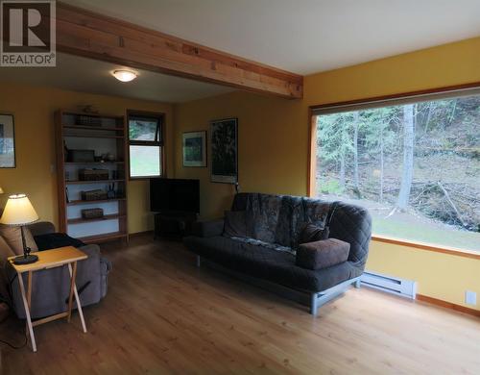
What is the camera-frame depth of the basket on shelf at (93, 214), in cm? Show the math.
Edge pixels: (81, 214), (103, 212)
True size across the line of sight: about 36.3 cm
Size in pixels = sqrt((103 - 81)^2 + (214 - 212)^2) = 22 px
Focal length: about 320 px
Depth = focal length * true size / size in pixels = 320 * 36.3 / 22 = 528.0 cm
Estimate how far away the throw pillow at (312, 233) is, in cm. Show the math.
Edge pixels: (299, 235), (329, 230)
True size across the line of sight: about 31.9 cm
Size in pixels = sqrt((329 - 299)^2 + (235 - 230)^2) = 30 px
Depth = focal length * true size / size in pixels = 320 * 31.9 / 30 = 340.3 cm
